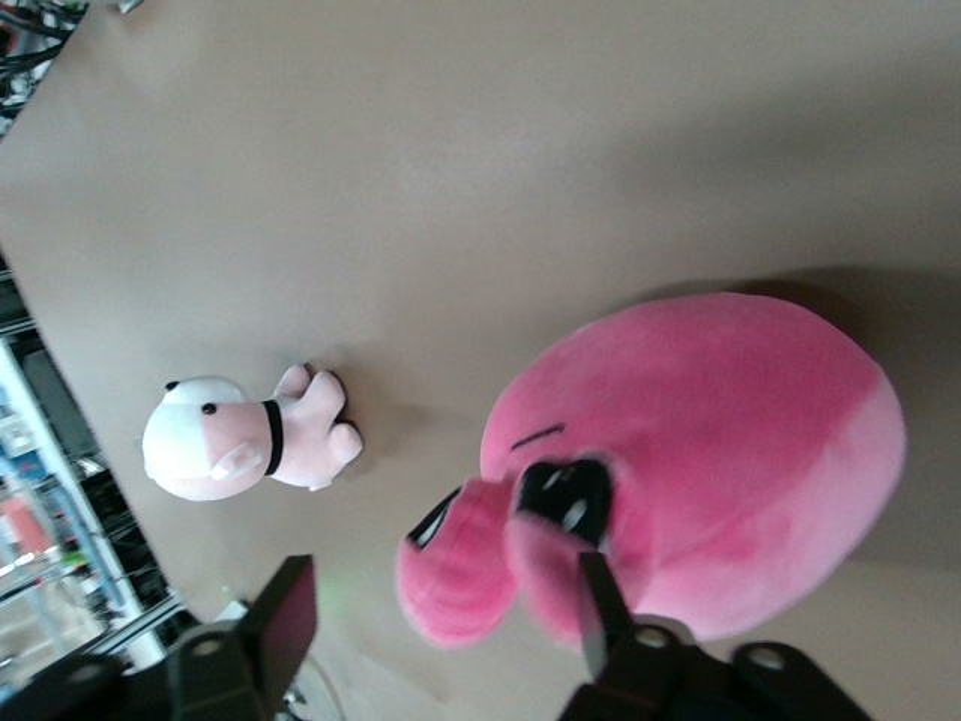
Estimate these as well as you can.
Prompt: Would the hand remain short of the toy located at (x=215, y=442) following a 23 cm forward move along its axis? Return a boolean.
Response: true

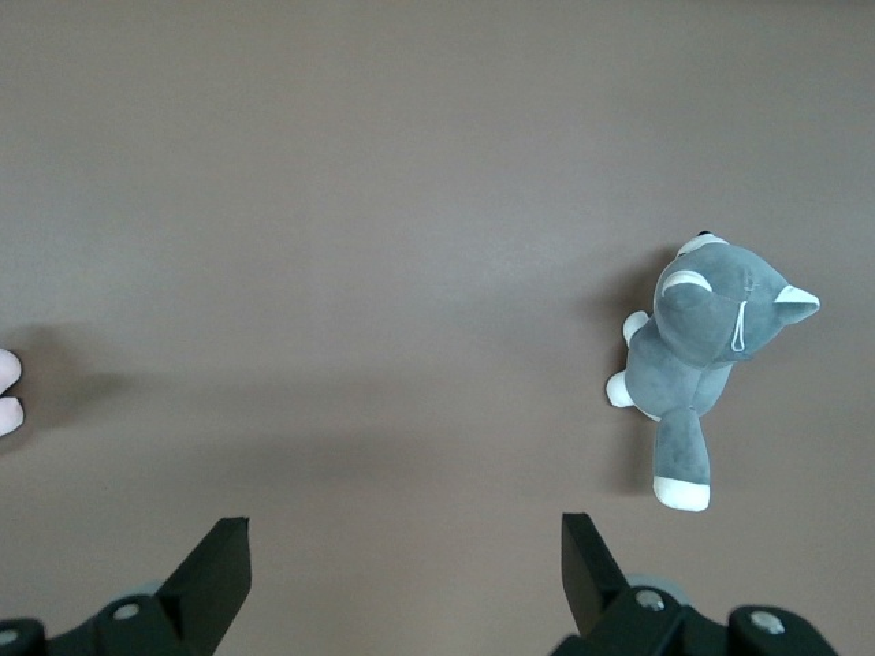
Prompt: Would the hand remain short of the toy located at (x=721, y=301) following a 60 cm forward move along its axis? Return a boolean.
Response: false

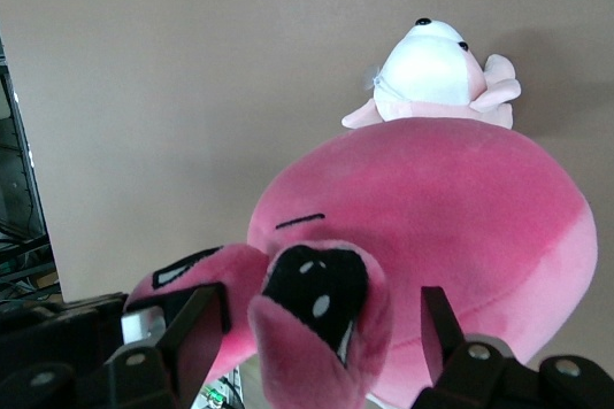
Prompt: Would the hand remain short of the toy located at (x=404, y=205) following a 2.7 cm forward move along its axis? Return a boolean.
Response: false

